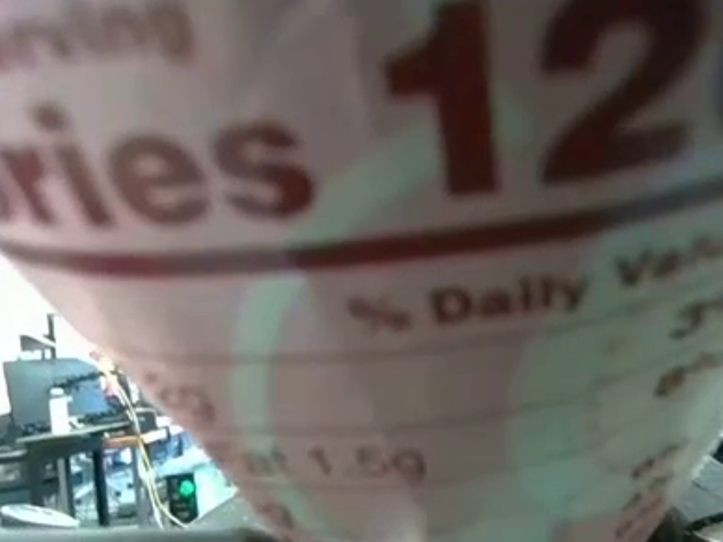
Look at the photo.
Compare the depth of the point at (127, 446) and the point at (669, 172); which is closer to the camera? Answer in a sentence. It looks like the point at (669, 172) is nearer.
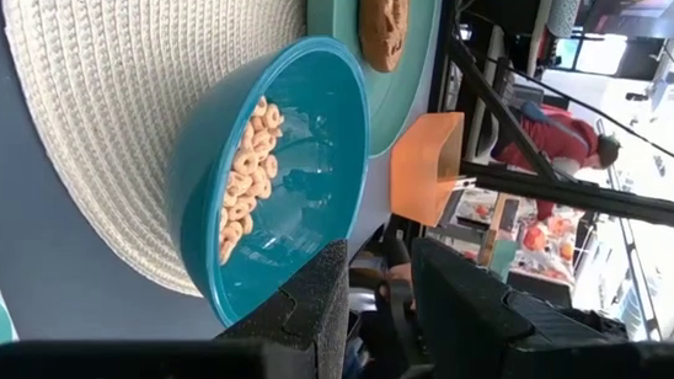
Compare the depth of the point at (535, 190) and the point at (95, 105); which is closer to the camera? Answer in a sentence. It looks like the point at (95, 105) is nearer.
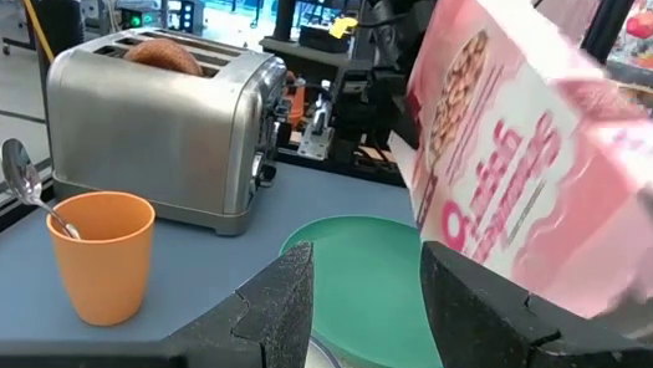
Compare the depth of the point at (263, 97) and the point at (447, 286); which is closer to the camera? Answer in a sentence. It looks like the point at (447, 286) is nearer.
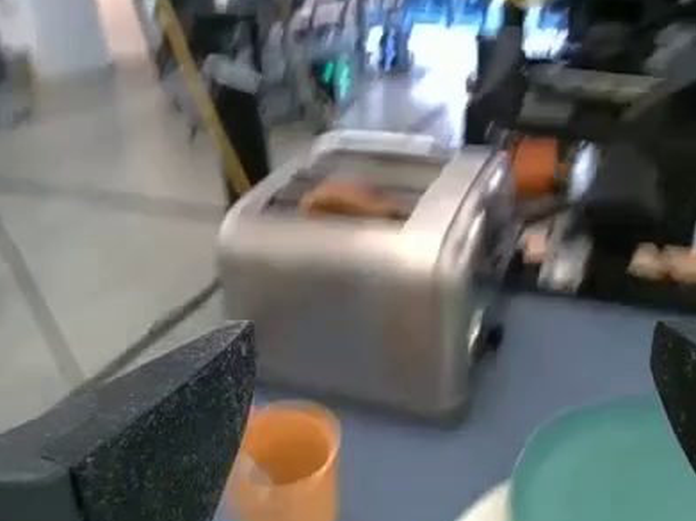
Compare the depth of the point at (84, 160) and the point at (597, 383); which is closer to the camera? Answer in a sentence. It looks like the point at (597, 383) is nearer.
